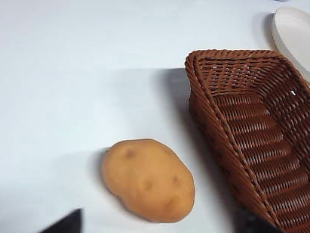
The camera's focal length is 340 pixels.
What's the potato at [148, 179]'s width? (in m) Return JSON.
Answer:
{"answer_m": 0.091}
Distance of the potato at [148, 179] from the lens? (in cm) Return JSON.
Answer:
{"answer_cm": 29.1}
